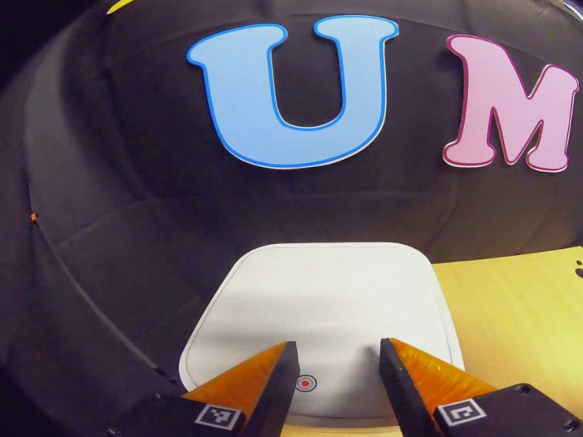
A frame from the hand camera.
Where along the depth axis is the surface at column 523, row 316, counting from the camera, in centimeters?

34.9 cm.

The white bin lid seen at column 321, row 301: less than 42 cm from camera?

Yes.

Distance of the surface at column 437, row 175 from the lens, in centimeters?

42.8 cm.

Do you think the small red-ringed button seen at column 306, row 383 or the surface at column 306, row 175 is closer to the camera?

The small red-ringed button seen at column 306, row 383.

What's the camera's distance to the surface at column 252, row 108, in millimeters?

390 mm.

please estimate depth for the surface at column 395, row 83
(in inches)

13.2 in.

